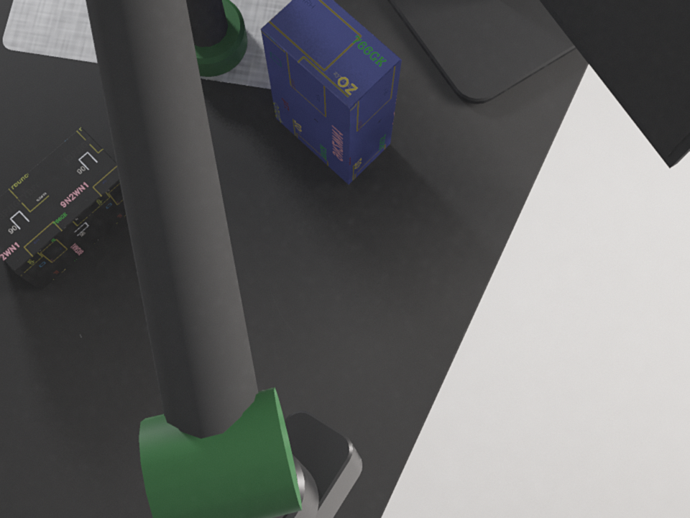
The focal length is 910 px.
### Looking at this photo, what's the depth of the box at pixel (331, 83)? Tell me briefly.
The camera is 700mm from the box at pixel (331, 83).

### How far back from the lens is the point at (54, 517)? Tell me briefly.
The depth is 787mm.

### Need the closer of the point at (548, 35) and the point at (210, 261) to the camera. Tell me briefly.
The point at (210, 261) is closer to the camera.

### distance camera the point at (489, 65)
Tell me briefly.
I'd say 886mm.

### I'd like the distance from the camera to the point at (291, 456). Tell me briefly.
That's 434mm.

